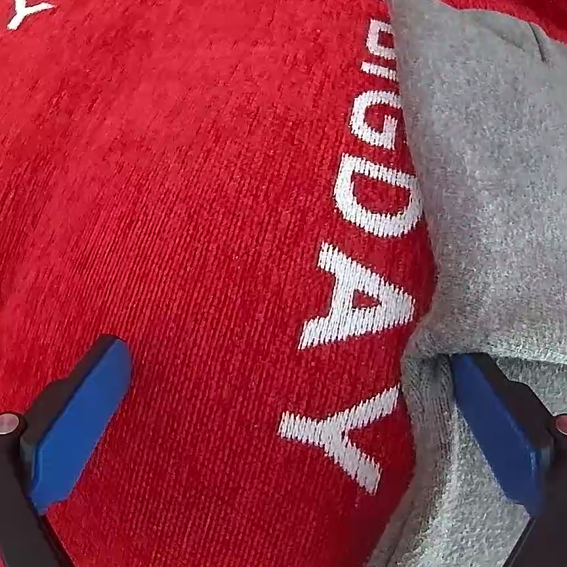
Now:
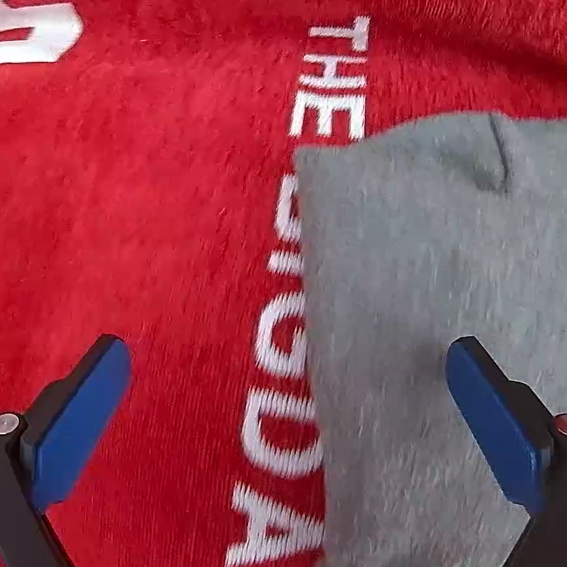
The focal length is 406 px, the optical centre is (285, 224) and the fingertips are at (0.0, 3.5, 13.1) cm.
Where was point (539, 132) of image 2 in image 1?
[564, 49]
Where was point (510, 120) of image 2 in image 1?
[544, 32]
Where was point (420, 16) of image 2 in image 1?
out of view
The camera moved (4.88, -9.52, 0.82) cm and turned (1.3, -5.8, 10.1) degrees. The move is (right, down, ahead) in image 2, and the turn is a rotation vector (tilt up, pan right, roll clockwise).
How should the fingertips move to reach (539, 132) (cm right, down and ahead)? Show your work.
Same point in image 1: (564, 49)
Lens distortion: too large to triangulate
Estimated depth ≈ 18.4 cm
Right of the camera ≈ 13.7 cm
Down from the camera ≈ -5.0 cm
From the fingertips = (right, down, depth) − fingertips = (13.7, -5.0, 18.4) − (0.0, 3.5, 13.1) = (13.7, -8.5, 5.3) cm
Would the fingertips close on that exact spot? no
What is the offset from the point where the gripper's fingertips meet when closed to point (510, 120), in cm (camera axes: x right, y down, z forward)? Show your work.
Same point in image 1: (544, 32)
Lens distortion: too large to triangulate
Estimated depth ≈ 18.7 cm
Right of the camera ≈ 12.0 cm
Down from the camera ≈ -5.5 cm
From the fingertips = (right, down, depth) − fingertips = (12.0, -5.5, 18.7) − (0.0, 3.5, 13.1) = (12.0, -9.0, 5.6) cm
Would the fingertips close on that exact spot? no
